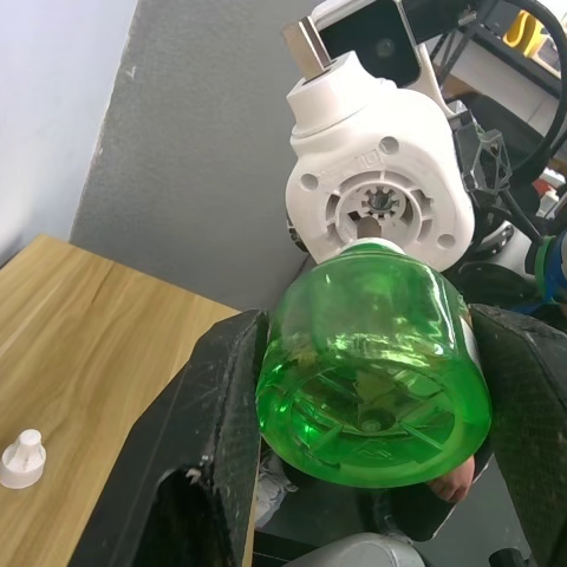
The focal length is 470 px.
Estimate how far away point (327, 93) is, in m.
0.119
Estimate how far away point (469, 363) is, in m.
0.080
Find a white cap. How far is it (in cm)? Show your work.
Position in the image: (21, 457)
Edge pixels: (12, 487), (35, 430)
Size in pixels = sqrt((35 - 12)**2 + (487 - 430)**2) = 61 px
Real size ~ 4.2 cm
Depth = focal length * real size / size in pixels = 470 * 4.2 / 61 = 32.4 cm
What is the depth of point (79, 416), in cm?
37.7
